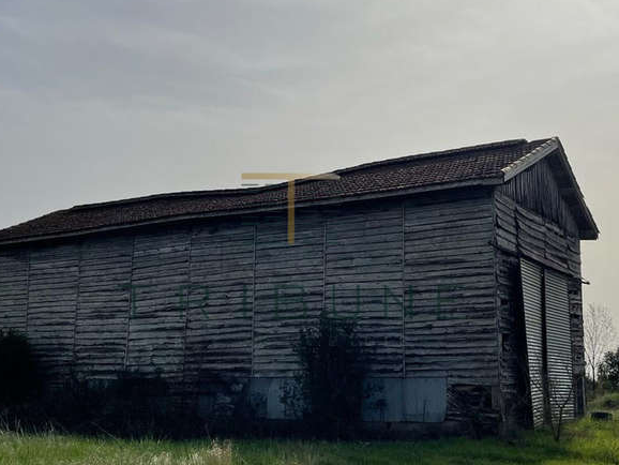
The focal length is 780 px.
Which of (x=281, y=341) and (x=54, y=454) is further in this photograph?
(x=281, y=341)

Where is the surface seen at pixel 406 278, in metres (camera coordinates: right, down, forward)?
(2.23, 1.06, 17.91)

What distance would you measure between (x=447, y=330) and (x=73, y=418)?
1009cm

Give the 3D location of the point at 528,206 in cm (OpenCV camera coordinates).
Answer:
(555, -65, 1989)

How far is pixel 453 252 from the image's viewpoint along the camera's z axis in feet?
57.5

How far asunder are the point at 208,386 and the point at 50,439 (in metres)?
7.02

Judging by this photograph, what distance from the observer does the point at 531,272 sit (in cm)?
1955

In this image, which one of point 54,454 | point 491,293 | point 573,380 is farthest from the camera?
point 573,380

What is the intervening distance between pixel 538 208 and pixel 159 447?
12087mm

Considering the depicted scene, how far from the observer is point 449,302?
57.0 ft

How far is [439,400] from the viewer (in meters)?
17.1

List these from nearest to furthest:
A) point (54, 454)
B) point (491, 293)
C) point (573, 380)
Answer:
1. point (54, 454)
2. point (491, 293)
3. point (573, 380)

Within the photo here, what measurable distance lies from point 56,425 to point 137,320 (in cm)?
352

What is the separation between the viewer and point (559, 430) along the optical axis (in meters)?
16.3

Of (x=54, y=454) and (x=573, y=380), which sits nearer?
(x=54, y=454)

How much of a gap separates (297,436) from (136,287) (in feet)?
22.5

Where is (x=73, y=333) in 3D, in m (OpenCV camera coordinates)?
(-6.94, 2.98, 22.60)

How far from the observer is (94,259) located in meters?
22.7

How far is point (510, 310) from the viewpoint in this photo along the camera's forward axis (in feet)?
59.1

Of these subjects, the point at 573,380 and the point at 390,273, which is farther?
the point at 573,380

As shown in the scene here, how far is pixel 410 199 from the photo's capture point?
18239 mm

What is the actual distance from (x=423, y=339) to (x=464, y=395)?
155cm

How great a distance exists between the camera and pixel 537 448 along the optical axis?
49.3 feet
